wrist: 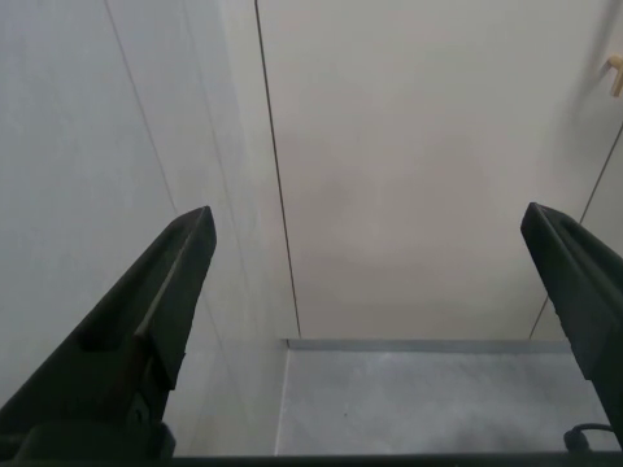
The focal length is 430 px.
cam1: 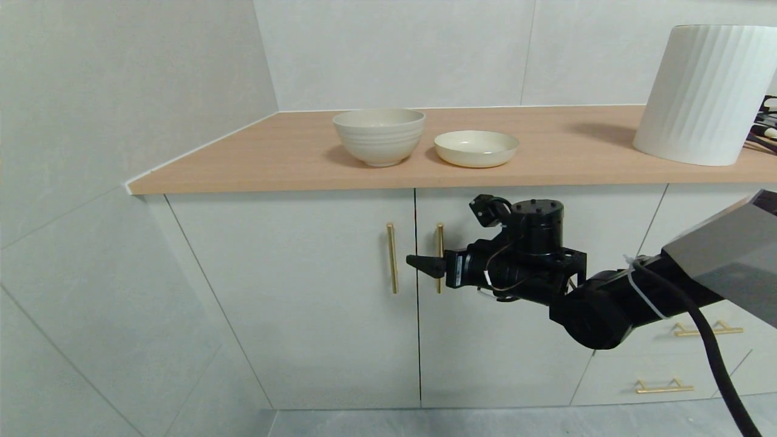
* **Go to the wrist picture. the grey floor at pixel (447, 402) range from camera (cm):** 72
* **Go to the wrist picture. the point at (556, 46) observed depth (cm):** 39
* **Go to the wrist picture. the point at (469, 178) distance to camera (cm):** 50
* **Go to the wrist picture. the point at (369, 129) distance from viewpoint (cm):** 47
